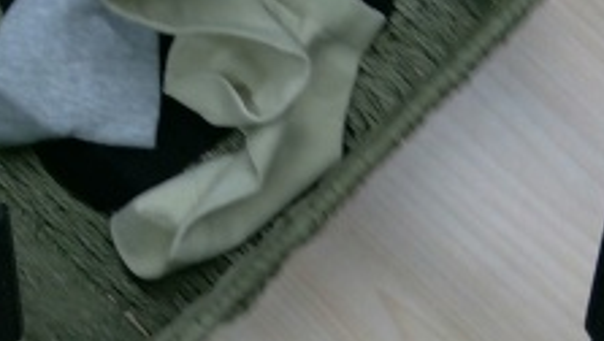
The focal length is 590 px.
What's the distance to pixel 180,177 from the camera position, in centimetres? That's 26.0 cm.
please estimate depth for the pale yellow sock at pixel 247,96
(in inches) 9.8 in, roughly.
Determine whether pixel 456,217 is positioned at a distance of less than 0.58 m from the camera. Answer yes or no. yes
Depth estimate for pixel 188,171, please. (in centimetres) Approximately 26.4 cm.
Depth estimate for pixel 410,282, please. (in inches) I'd estimate 10.8 in.
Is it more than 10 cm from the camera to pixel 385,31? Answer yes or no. yes
